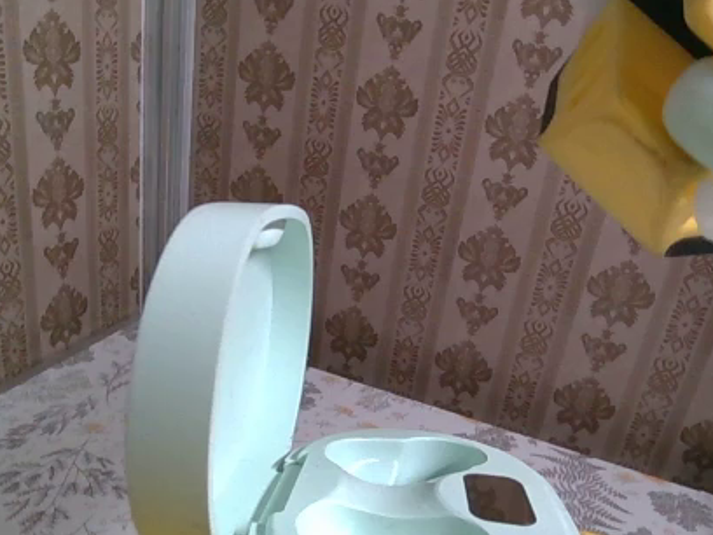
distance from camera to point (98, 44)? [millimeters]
Maybe 718 mm.
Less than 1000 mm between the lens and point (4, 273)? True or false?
True
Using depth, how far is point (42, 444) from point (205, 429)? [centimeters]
Approximately 60.1 cm.
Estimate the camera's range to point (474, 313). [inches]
Close to 29.5 in.
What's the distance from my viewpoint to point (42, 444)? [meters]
Depth: 0.587 m.
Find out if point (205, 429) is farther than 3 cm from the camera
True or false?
True
